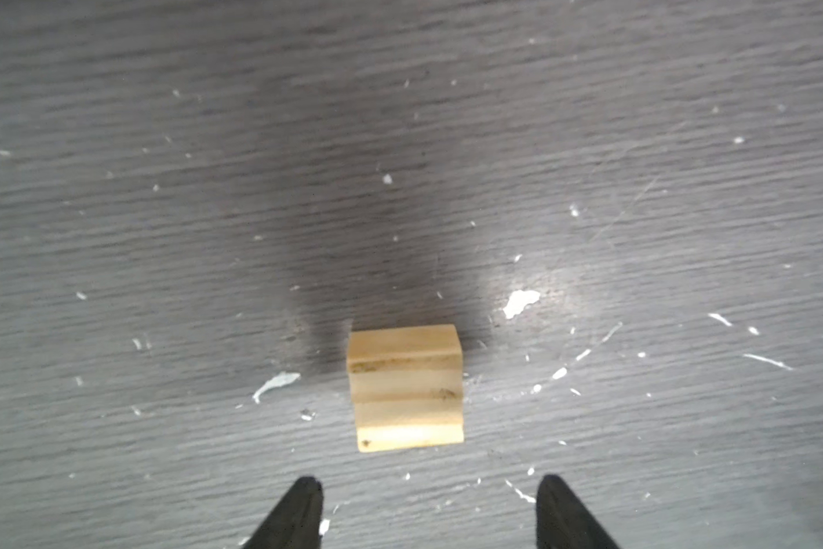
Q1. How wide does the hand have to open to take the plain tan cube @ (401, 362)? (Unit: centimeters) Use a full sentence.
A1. The plain tan cube @ (401, 362) is approximately 2.9 cm in width.

